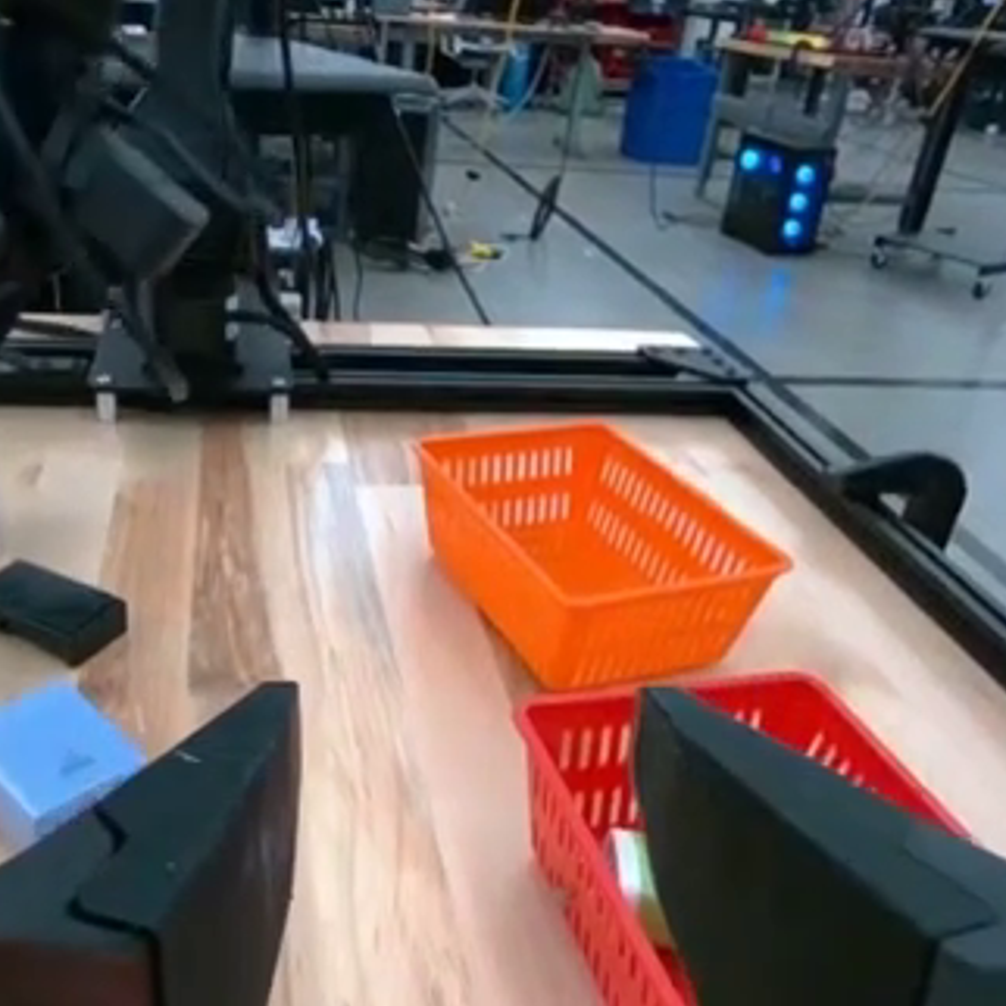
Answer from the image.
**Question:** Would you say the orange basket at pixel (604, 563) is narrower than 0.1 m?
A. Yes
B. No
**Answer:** B

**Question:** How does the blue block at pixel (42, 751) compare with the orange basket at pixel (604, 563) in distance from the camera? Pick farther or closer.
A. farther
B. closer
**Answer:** B

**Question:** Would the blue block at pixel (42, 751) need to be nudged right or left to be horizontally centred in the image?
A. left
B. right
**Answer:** B

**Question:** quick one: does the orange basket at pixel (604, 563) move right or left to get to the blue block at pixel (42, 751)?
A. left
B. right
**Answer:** A

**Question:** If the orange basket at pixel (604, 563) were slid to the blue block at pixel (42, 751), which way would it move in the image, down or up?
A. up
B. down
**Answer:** B

